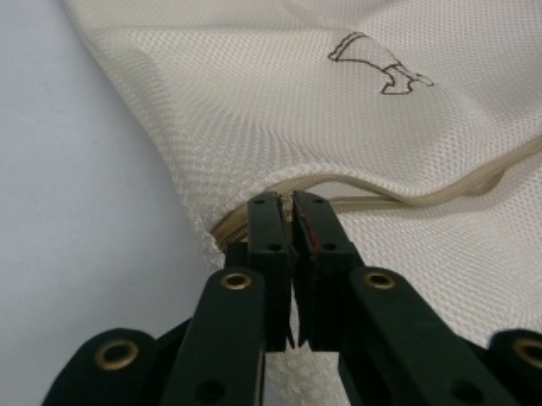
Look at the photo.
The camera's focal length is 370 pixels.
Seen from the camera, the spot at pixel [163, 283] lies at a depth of 166mm.
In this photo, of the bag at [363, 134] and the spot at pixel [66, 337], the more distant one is the bag at [363, 134].
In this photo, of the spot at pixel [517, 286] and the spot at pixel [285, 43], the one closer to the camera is the spot at pixel [517, 286].
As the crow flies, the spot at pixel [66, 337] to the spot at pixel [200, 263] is 64mm.
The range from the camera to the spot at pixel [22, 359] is 134mm.
